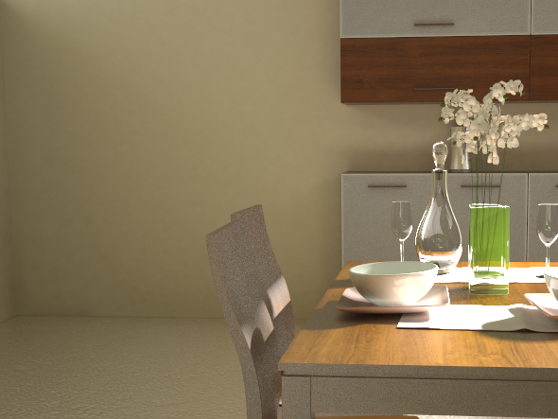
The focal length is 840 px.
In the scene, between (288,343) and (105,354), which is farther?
(105,354)

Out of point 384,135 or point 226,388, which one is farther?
point 384,135

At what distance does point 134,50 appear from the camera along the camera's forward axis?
19.0ft

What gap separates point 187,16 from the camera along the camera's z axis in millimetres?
5714

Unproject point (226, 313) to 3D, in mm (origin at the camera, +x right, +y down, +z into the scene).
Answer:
(-120, 240, 1941)

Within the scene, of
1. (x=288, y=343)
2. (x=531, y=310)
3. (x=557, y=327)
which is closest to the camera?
(x=557, y=327)

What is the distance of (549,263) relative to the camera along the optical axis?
9.50 ft

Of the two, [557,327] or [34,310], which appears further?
[34,310]

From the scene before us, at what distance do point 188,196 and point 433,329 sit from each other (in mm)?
4036

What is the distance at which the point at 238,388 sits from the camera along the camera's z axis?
4.19 metres

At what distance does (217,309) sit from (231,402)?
1904 mm

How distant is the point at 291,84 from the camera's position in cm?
563

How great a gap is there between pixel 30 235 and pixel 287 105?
2036mm

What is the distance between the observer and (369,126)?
18.2 ft

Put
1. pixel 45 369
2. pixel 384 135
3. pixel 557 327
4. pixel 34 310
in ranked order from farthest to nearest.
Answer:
pixel 34 310, pixel 384 135, pixel 45 369, pixel 557 327

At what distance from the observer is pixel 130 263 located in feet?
19.5

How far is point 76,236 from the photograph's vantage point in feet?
19.6

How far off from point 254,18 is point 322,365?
428cm

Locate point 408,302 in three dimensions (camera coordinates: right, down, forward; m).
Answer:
(0.33, 0.23, 2.10)

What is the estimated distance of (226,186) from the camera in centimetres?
576

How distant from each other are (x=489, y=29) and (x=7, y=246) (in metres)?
3.55

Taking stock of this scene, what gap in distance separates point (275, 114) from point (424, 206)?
120 cm

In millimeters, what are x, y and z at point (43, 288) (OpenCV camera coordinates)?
(-1655, 563, 6062)
